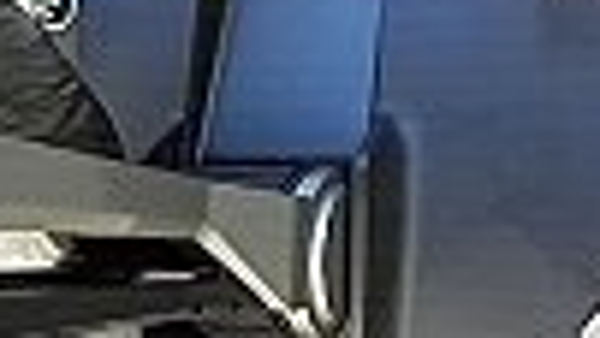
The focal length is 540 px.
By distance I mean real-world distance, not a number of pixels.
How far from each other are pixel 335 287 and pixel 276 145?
132 millimetres

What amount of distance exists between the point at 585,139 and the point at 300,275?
0.219 meters

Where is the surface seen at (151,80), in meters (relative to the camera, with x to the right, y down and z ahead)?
(-0.137, -0.083, 0.529)

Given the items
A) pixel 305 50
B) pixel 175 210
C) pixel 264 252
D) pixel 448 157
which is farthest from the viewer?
pixel 305 50

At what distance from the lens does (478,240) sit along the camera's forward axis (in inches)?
14.67

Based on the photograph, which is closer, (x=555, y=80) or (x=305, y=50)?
(x=555, y=80)

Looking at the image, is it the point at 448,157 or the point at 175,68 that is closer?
the point at 448,157

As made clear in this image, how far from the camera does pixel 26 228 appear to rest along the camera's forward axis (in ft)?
0.697

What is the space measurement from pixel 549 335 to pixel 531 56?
200 millimetres

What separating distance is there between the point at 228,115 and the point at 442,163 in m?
0.202

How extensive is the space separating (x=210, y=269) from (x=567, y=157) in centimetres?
25.1

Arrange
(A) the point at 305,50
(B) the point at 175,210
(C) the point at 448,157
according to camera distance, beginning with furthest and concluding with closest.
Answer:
(A) the point at 305,50 → (C) the point at 448,157 → (B) the point at 175,210

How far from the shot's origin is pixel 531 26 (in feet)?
1.238

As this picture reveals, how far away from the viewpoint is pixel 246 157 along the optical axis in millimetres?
467

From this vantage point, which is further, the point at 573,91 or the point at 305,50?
the point at 305,50

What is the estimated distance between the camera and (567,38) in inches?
14.44

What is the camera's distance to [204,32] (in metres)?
0.517

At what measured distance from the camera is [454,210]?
381 millimetres

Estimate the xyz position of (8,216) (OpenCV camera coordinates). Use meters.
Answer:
(-0.101, 0.017, 0.202)

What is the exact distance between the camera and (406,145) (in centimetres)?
40.1

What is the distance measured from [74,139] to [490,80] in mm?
281

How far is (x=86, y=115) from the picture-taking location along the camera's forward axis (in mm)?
355

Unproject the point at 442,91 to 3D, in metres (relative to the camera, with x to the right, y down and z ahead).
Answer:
(0.108, -0.058, 0.396)
